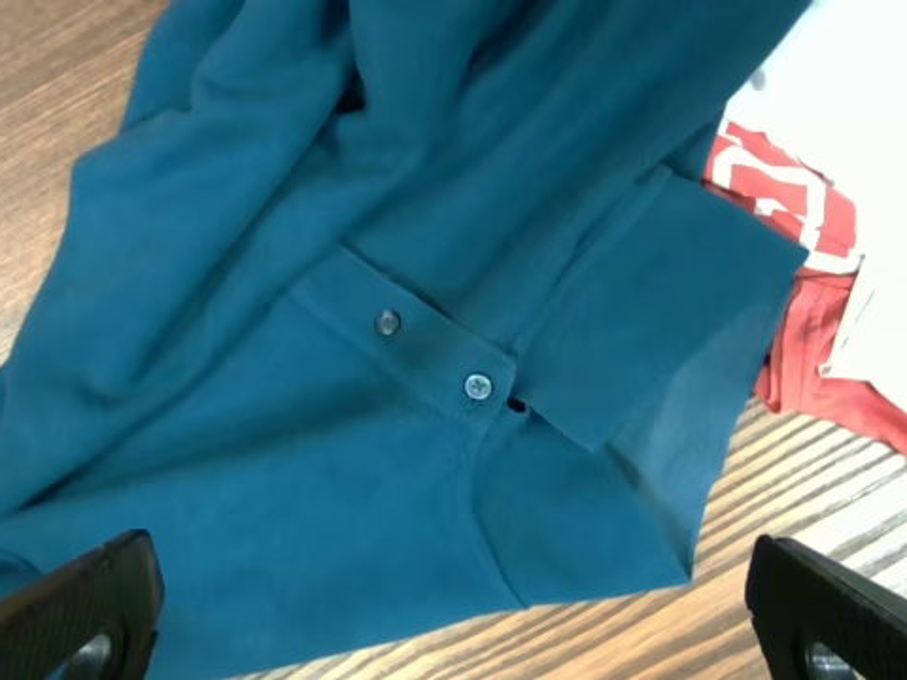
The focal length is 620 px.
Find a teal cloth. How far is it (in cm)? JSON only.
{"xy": [420, 159], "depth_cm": 26.8}
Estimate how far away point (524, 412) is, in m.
0.279
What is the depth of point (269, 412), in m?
0.284
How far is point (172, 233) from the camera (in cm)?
26.9
